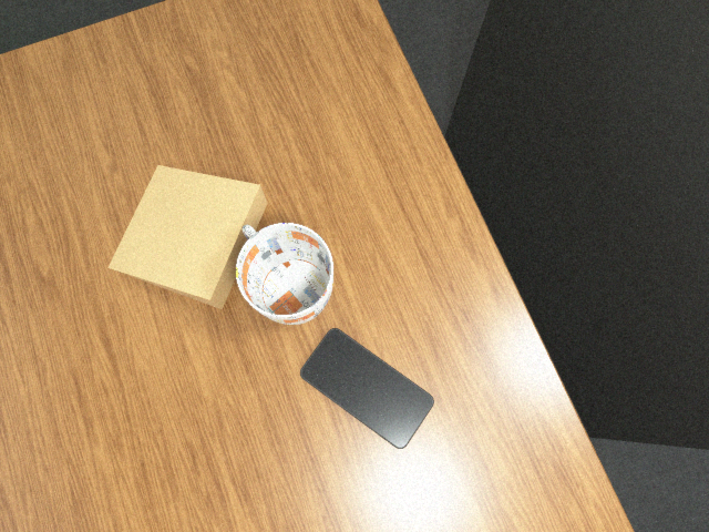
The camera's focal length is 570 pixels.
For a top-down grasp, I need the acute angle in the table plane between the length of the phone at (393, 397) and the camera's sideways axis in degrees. 36 degrees
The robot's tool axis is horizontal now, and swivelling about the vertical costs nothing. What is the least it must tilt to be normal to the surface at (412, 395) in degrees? 90 degrees
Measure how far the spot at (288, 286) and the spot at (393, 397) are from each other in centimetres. 18 centimeters
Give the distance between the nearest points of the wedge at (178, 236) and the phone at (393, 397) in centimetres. 12 centimeters
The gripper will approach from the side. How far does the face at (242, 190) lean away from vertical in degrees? 69 degrees
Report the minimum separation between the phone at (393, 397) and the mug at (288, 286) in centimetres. 2 centimeters
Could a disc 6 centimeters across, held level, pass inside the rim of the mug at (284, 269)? yep
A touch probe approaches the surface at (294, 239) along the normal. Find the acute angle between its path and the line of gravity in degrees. 86 degrees
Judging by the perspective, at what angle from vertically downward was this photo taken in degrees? 14 degrees
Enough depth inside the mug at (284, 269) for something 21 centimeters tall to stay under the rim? nope
